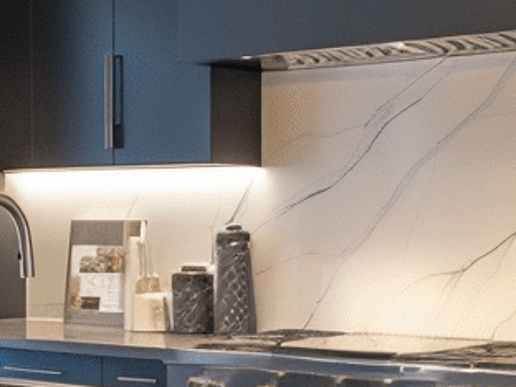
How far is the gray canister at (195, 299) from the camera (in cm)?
470.3
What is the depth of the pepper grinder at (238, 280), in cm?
468.0
